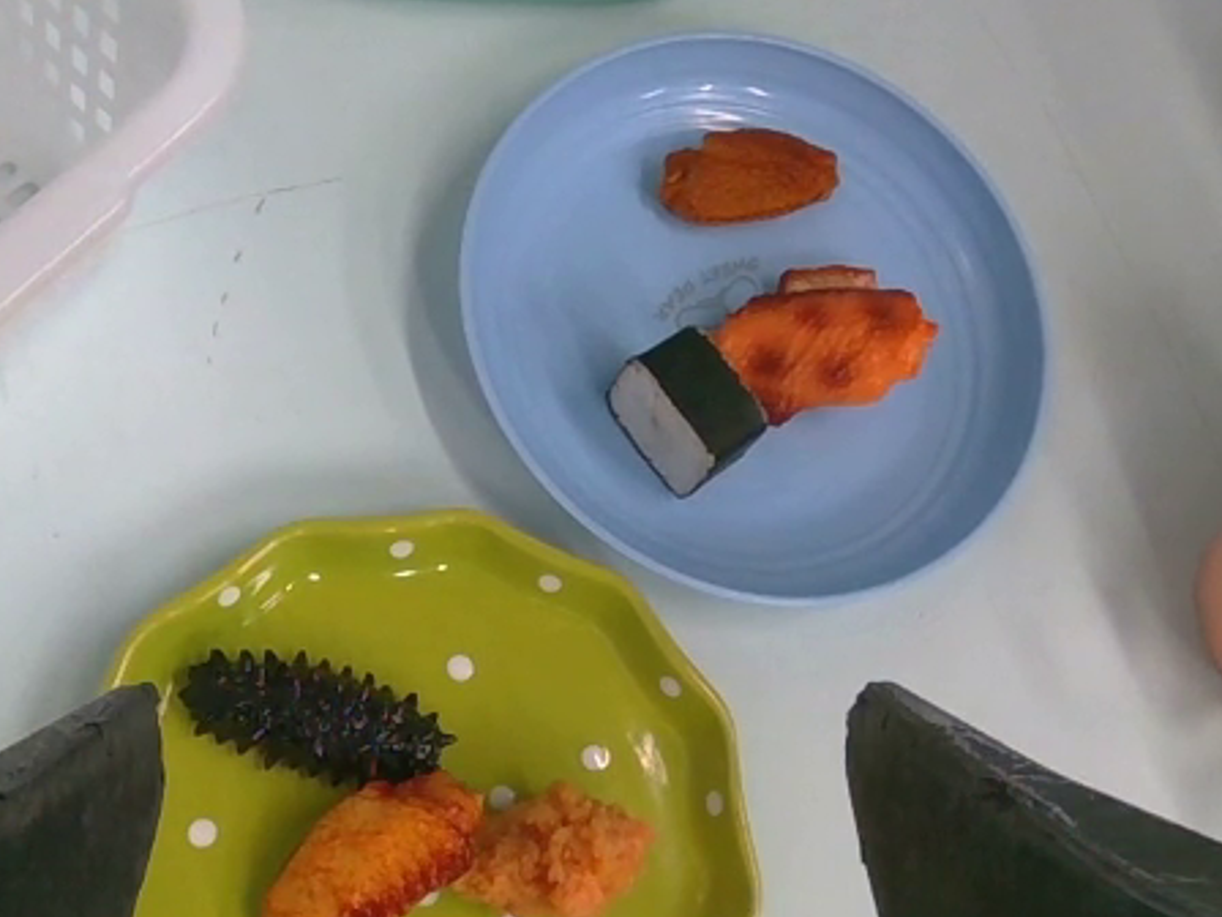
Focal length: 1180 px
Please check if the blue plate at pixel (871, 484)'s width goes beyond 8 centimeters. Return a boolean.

true

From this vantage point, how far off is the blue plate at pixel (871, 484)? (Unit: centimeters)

about 39 centimeters

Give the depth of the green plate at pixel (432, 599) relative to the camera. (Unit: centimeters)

about 35 centimeters

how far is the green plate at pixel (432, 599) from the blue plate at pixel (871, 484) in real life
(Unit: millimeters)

about 153 millimeters

